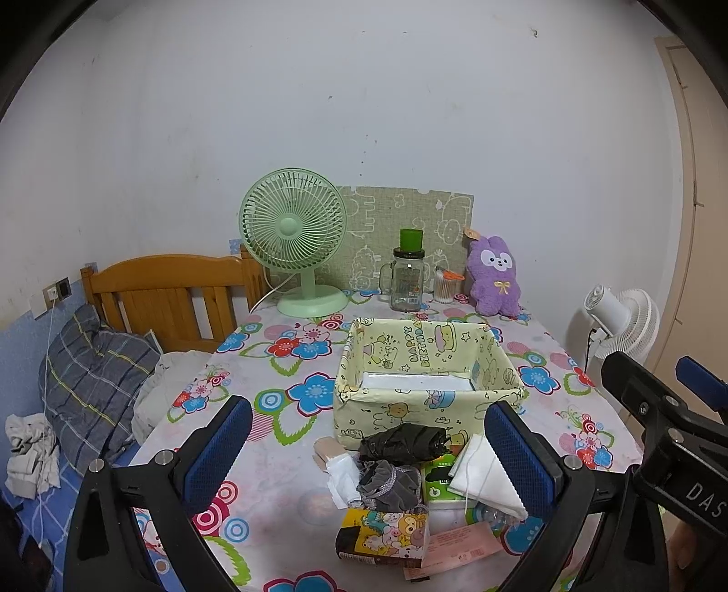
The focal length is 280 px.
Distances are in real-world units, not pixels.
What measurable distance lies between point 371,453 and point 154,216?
94.3 cm

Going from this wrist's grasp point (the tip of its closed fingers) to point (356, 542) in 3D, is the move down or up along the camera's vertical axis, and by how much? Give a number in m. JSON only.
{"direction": "down", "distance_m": 0.148}

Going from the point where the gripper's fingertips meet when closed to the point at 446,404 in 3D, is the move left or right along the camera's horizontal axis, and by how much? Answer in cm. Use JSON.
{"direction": "right", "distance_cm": 7.6}

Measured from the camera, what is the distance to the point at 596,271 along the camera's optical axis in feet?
2.35

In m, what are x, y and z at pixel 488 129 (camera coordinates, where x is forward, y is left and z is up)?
(0.572, -0.325, 0.506)

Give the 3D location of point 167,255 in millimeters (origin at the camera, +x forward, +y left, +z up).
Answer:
(708, 632, 198)

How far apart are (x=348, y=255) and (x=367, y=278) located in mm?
84

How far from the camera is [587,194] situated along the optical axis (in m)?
0.61

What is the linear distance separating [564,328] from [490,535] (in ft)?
2.85

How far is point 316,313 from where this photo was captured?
2.036 feet

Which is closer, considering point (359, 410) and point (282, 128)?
point (359, 410)

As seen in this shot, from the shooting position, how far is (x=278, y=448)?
11.57 inches

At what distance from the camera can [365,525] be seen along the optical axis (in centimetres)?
19.0

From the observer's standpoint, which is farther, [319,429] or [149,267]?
[149,267]

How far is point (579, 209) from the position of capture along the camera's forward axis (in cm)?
63.9

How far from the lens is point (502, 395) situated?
0.800 feet

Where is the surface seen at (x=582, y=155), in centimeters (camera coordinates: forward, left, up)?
(56.2, -66.9, 50.7)

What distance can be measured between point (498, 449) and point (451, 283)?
2.038 feet

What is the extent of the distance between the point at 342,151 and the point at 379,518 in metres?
0.74

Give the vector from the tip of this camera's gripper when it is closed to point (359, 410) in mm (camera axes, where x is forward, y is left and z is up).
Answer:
(130, 7, -55)

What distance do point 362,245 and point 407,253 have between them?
17.5 centimetres

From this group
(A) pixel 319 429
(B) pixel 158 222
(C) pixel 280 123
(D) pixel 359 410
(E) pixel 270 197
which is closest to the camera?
(D) pixel 359 410

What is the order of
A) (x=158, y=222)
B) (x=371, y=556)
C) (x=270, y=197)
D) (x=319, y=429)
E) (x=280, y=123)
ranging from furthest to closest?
1. (x=158, y=222)
2. (x=280, y=123)
3. (x=270, y=197)
4. (x=319, y=429)
5. (x=371, y=556)

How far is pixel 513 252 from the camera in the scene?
716 mm

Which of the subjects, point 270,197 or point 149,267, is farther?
point 149,267

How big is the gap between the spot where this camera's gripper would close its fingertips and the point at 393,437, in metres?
0.13

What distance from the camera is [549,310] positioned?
78.4 centimetres
